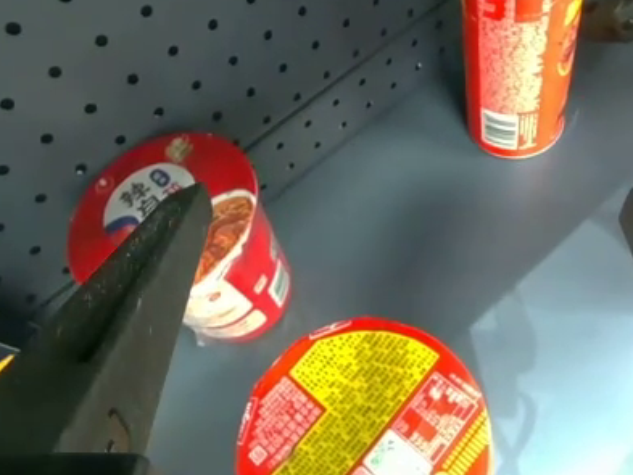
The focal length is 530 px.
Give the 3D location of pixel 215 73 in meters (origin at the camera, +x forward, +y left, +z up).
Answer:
(0.291, 0.054, 0.089)

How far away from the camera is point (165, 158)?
0.28 metres

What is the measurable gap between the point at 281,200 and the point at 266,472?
22.0 centimetres

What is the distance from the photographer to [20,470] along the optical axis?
0.221 ft

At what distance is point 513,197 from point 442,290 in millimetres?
81

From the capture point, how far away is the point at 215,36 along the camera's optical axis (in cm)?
27.7

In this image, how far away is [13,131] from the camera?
24.9cm

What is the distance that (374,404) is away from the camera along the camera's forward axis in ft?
0.64

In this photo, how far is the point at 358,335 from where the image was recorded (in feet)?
0.69

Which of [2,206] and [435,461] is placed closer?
[435,461]

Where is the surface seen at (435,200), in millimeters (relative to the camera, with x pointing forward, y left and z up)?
(351, -82, 25)

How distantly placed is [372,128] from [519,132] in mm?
111

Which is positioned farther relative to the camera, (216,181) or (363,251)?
(363,251)

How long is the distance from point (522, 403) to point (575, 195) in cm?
14.1

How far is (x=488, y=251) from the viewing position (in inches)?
12.74

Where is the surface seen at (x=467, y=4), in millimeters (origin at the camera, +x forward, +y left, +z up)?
(277, -83, 128)

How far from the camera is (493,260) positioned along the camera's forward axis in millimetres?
320

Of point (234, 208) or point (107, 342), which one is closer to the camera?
point (107, 342)

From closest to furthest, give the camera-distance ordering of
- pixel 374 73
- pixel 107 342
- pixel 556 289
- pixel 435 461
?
pixel 107 342 → pixel 435 461 → pixel 556 289 → pixel 374 73

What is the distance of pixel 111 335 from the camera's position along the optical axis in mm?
87

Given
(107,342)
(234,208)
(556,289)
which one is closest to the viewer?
(107,342)

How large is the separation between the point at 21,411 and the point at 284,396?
5.51 inches

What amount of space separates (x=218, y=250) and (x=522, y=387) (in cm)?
18.0
